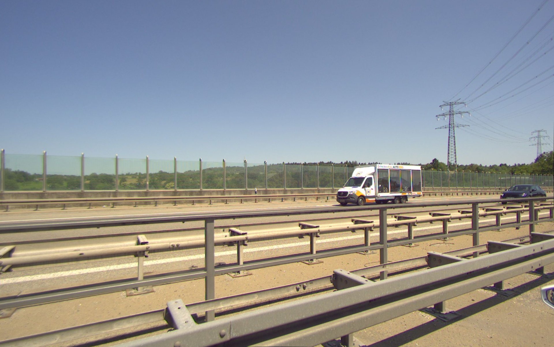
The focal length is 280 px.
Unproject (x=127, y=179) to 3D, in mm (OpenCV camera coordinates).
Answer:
(-10915, 275, 20531)

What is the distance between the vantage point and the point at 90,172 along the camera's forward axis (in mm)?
19518

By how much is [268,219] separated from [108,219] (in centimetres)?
688

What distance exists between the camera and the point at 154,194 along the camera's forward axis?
20.5m

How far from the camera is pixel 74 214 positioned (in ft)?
48.4

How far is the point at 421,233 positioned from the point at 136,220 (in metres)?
10.4

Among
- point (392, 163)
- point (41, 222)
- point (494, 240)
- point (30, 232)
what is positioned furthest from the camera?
point (392, 163)

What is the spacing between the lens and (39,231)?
9.07m

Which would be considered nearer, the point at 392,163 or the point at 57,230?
the point at 57,230

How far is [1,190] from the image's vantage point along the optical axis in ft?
56.2

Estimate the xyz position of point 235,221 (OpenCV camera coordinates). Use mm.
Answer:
(-1675, 1714, 10986)

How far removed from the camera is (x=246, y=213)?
1445 centimetres

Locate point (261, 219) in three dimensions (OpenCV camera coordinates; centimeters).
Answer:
(-72, 175, 1174)

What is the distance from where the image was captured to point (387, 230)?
27.8 ft

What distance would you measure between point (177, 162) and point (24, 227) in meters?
12.7

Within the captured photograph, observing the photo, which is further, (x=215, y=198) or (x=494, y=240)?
(x=215, y=198)

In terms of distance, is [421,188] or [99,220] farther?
[421,188]

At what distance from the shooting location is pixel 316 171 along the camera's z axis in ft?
95.9

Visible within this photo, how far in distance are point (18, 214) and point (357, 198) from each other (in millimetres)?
20798

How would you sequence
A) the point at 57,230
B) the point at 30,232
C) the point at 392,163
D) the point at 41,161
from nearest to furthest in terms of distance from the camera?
the point at 30,232
the point at 57,230
the point at 41,161
the point at 392,163

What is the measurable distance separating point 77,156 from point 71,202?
9.66 feet

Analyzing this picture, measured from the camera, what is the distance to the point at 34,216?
1383cm

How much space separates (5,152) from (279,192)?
18808mm
